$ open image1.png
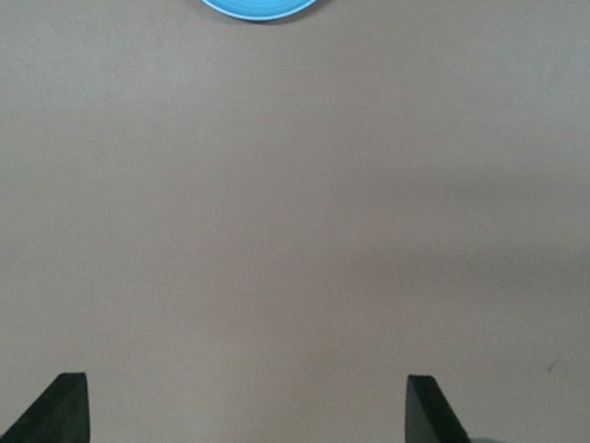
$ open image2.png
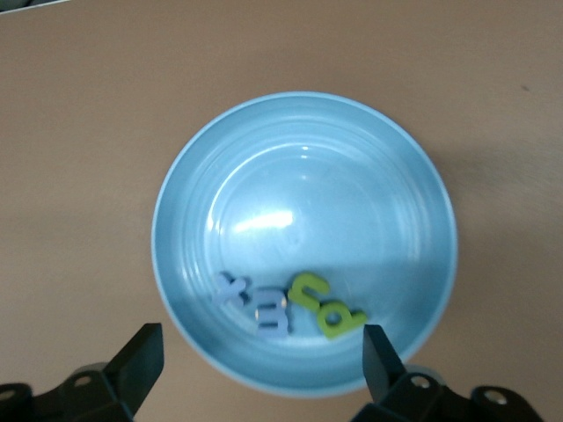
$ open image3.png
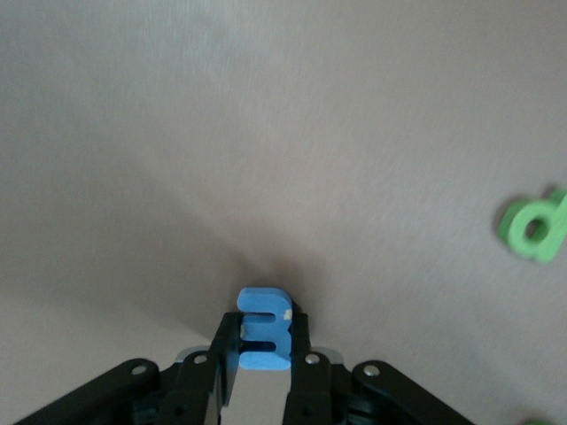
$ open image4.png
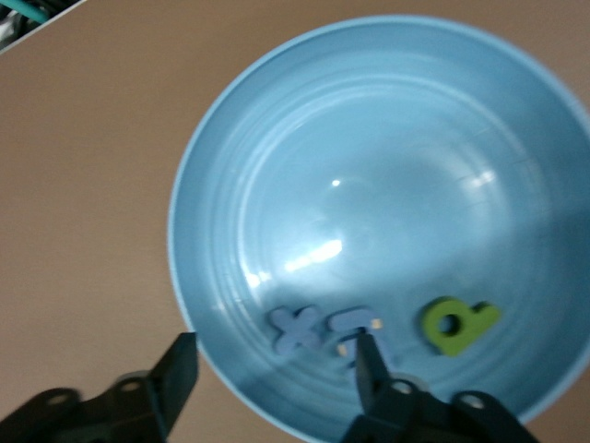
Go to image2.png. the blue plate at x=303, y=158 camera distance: 0.238m
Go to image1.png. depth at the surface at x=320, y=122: 0.602m
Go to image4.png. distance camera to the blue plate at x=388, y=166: 0.183m
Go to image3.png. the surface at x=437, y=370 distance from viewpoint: 0.164m
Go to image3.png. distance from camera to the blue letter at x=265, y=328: 0.145m
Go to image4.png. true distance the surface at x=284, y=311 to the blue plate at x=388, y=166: 0.092m
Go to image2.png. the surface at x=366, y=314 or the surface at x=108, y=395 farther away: the surface at x=366, y=314
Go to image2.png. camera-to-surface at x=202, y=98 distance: 0.252m
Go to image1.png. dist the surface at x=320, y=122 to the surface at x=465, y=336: 0.306m
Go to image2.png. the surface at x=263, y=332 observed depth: 0.243m
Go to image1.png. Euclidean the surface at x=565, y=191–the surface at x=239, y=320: 0.405m
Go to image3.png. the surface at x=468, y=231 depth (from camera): 0.152m
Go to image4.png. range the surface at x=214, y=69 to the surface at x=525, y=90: 0.160m
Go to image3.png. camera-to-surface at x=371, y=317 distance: 0.159m
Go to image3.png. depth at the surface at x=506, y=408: 0.168m
